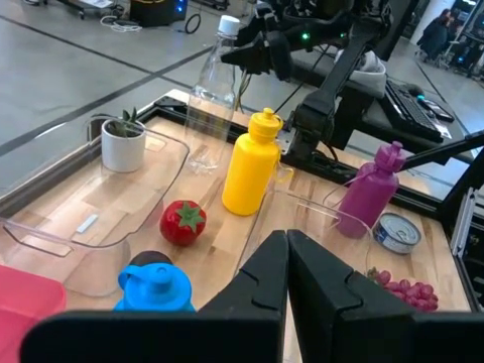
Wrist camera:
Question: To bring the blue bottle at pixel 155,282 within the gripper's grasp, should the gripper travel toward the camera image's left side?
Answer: yes

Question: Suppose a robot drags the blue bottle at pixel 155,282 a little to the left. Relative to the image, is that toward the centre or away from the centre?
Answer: away from the centre

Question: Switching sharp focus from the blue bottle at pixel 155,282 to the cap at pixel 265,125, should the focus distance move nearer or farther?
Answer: farther

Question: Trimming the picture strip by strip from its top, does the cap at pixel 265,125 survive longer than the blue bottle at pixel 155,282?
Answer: no

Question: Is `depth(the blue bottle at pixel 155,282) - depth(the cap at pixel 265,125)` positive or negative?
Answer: negative

